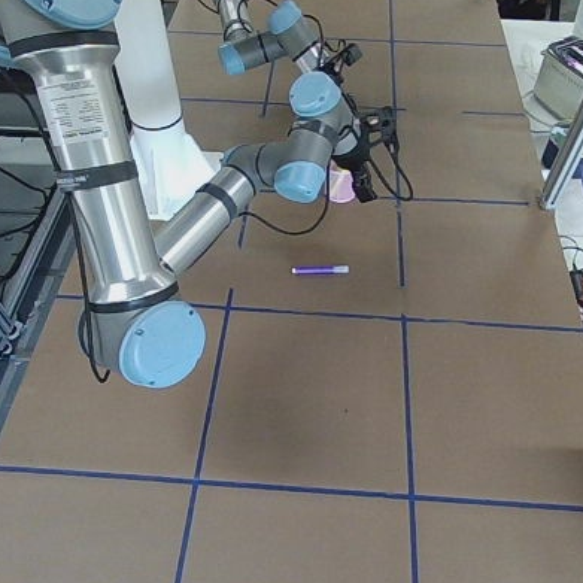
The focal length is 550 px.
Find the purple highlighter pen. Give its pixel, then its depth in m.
(330, 270), 1.318 m
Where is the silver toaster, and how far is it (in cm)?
(567, 67), 174.6 cm
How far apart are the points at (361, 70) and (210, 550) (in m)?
1.550
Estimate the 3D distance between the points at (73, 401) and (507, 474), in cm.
86.4
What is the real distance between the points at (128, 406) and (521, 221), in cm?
105.9
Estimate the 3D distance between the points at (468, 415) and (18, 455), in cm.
88.1
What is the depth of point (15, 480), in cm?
102.5
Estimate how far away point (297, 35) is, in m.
1.216
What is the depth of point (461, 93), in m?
1.768
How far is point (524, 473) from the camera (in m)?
1.035
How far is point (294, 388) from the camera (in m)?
1.135
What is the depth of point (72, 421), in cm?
109.5
